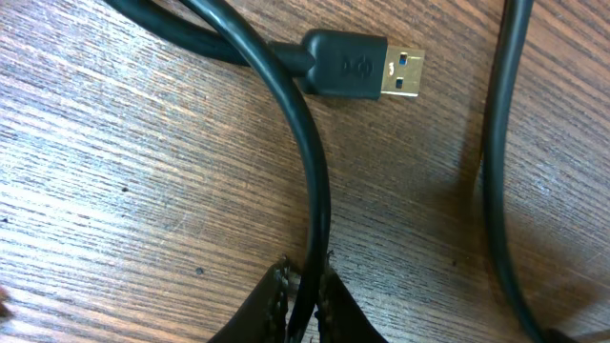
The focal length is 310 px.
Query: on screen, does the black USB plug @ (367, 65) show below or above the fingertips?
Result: The black USB plug @ (367, 65) appears above the fingertips in the 2D image.
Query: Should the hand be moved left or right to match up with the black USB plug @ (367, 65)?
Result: The black USB plug @ (367, 65)? right.
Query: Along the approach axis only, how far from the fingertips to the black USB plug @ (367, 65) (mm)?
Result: Estimated 11 mm.
